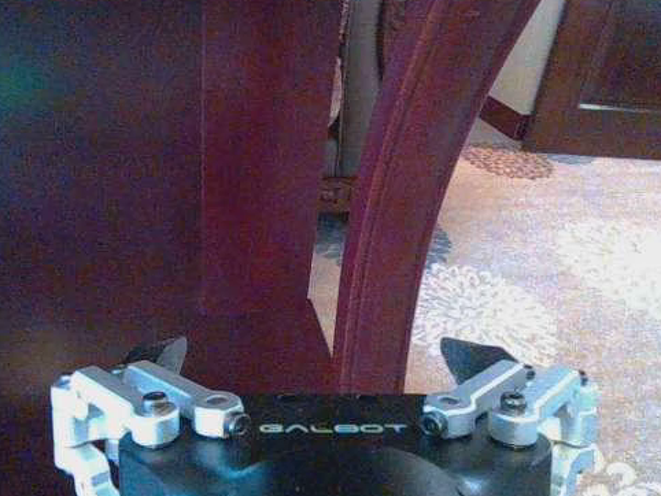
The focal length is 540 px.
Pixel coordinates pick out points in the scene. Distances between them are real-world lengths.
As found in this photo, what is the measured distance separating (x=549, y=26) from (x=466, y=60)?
1654 millimetres

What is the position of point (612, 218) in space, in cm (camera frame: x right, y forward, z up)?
(76.3, 151.1, 8.2)

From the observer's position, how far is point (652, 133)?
1880 millimetres

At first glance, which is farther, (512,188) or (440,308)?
(512,188)

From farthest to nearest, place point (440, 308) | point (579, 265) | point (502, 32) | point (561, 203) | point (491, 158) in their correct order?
point (491, 158)
point (561, 203)
point (579, 265)
point (440, 308)
point (502, 32)

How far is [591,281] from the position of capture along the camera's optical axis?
1.24 m

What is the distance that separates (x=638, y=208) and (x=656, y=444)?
2.948 feet

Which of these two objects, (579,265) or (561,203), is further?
(561,203)

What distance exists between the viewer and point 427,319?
1054 mm

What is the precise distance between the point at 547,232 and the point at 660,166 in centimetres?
78.5

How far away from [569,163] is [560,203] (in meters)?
0.33

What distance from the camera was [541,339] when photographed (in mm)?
1049

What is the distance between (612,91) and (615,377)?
1.17 metres

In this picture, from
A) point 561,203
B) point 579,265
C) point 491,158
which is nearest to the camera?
point 579,265

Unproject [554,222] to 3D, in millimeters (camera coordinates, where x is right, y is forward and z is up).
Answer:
(585, 1448, 68)

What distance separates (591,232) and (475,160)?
0.45m

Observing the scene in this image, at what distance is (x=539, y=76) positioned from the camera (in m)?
1.80

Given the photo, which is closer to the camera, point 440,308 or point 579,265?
point 440,308

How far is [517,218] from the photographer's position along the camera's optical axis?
1.45 metres

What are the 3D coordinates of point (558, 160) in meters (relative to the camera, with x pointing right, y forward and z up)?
(0.754, 1.823, 0.291)

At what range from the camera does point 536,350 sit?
101.9 cm

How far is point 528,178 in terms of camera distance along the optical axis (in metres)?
1.68

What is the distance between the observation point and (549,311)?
1.12m
